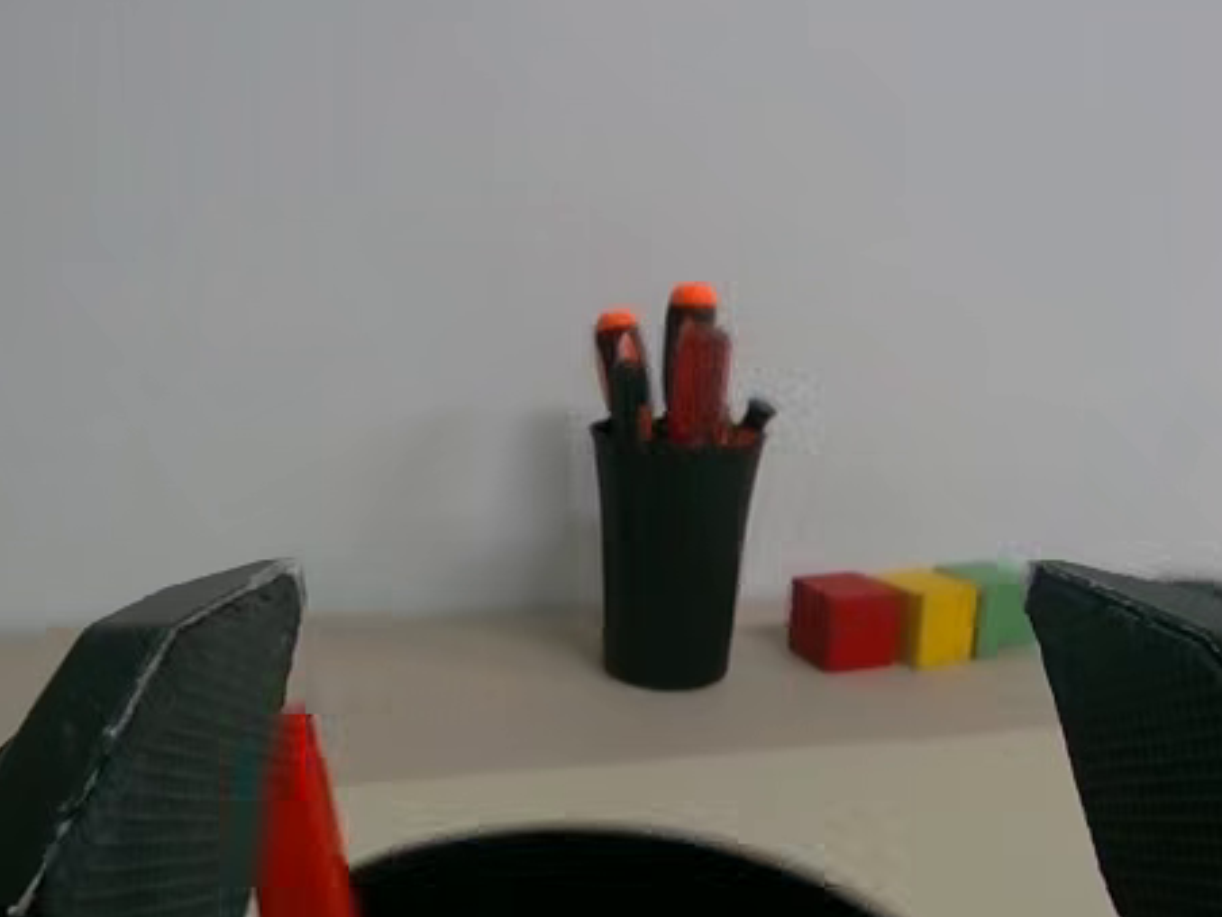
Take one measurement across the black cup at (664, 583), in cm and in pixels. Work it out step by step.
Actual size ≈ 11.7 cm
Edge pixels: (655, 688), (676, 446)
Apparent size = √((676 − 655)² + (688 − 446)²) = 243 px
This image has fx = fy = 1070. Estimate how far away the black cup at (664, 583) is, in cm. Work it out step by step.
Depth = focal length × actual size / apparent size = 1070 × 11.7 / 243 = 51.5 cm
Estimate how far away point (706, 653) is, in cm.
50.9
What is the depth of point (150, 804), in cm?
6.8
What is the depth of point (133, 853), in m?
0.065
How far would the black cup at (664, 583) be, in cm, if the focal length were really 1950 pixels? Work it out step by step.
Depth = focal length × actual size / apparent size = 1950 × 11.7 / 243 = 93.9 cm
